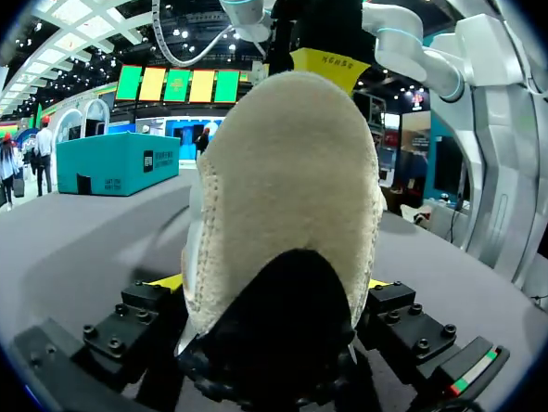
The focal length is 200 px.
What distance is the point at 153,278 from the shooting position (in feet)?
0.429

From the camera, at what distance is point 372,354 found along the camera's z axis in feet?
0.280

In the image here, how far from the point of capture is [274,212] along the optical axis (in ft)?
0.210

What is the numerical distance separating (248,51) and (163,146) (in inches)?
219.12

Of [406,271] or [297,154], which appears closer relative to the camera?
[297,154]

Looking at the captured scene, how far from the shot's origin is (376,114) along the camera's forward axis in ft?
7.454

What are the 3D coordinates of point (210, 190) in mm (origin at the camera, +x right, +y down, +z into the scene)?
(-22, -5, 66)

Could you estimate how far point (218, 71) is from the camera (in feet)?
14.024

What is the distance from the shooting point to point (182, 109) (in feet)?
14.391

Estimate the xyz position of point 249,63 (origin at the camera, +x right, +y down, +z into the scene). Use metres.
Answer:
(-0.684, -3.945, 4.382)

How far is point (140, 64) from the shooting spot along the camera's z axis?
353.0cm

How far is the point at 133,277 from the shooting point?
0.408ft

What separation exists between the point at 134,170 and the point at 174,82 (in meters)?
5.631

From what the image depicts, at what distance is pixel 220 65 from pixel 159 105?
6.599 feet

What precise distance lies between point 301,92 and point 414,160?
15.706ft

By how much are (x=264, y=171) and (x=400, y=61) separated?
49.8cm

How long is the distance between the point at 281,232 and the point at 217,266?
0.082ft

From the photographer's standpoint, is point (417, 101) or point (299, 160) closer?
point (299, 160)

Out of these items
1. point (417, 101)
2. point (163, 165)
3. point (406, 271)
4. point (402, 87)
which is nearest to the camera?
point (406, 271)

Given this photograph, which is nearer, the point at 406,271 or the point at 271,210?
the point at 271,210

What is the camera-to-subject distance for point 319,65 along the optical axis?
0.060 meters

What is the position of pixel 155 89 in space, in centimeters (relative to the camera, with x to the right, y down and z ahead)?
(-336.8, -327.2, 407.2)

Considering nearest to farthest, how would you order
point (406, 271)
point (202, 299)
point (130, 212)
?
point (202, 299)
point (406, 271)
point (130, 212)
